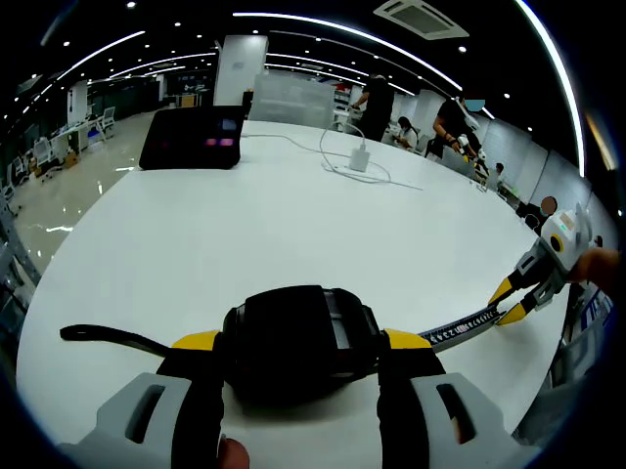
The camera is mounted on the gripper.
At what distance from the camera does point 403,225 appear?

About 33.8 cm

Guess how far point 201,305 is from the lens.

About 16.1 cm

Which would the camera see as farther away: the case at 298,337 or point 309,122?

Point 309,122

How far from the camera would you say point 315,256 is?

About 23.9 cm

Between point 308,77 and point 411,255, which is nearer the lens?

Point 411,255

Find the distance between point 175,210 and the camera.

About 25.4 cm

